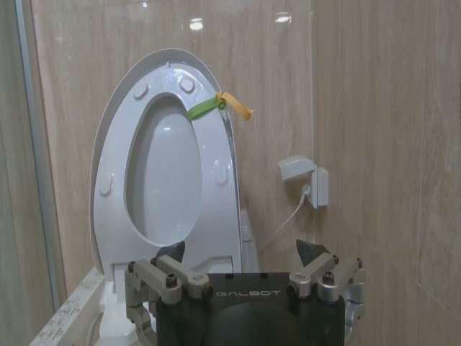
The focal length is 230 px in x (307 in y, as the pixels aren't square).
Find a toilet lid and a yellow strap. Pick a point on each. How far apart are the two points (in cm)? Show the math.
Toilet lid: pixel (163, 191), depth ≈ 64.8 cm
Yellow strap: pixel (240, 108), depth ≈ 57.9 cm
Offset in the image plane ≈ 26.3 cm
Depth offset = 64.8 - 57.9 = 6.9 cm
Straight-line distance = √(offset in the image plane² + depth offset²) = √(26.3² + 6.9²) = 27.2 cm
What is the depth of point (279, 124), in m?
0.902
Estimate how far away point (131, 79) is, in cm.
65.2
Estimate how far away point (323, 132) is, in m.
0.794
